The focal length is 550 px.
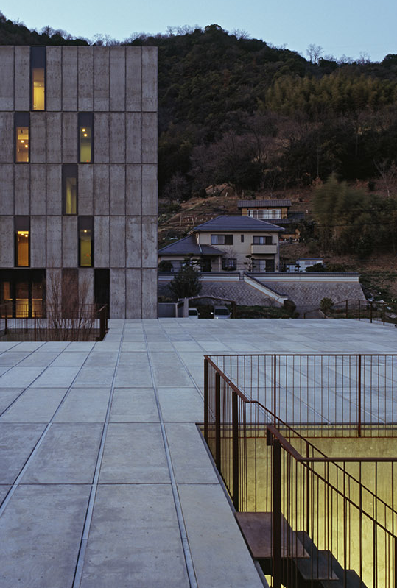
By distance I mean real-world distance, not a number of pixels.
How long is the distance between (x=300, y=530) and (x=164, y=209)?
71.7 meters

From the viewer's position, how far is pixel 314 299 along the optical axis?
4334cm

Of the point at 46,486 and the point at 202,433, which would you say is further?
the point at 202,433

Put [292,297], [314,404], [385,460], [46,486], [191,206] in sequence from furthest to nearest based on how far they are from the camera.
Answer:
1. [191,206]
2. [292,297]
3. [314,404]
4. [46,486]
5. [385,460]

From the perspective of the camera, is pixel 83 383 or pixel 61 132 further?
pixel 61 132

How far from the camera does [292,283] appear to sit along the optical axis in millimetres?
43776

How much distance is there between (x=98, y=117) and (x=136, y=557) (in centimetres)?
2846

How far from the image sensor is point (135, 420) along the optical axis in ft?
23.5

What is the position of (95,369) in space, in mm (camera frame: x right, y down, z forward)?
(-2196, 1614, 11351)

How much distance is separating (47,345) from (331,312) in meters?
26.4

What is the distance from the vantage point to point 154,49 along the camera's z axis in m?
29.9

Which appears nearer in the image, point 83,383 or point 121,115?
point 83,383

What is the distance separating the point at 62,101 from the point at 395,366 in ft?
76.2

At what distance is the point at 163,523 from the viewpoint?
4.09 m

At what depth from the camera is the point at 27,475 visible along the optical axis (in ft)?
16.4

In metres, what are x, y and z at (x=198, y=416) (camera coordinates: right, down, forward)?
(-0.01, 1.70, 7.50)

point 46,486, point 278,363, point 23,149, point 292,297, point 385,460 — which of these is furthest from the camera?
point 292,297

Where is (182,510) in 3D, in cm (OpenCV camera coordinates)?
(-14, 177, 437)

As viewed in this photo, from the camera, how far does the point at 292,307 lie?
38301 mm

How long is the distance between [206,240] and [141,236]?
23.7 metres

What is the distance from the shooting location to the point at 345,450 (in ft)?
25.1

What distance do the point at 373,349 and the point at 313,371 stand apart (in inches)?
179

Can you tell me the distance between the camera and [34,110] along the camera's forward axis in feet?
94.6
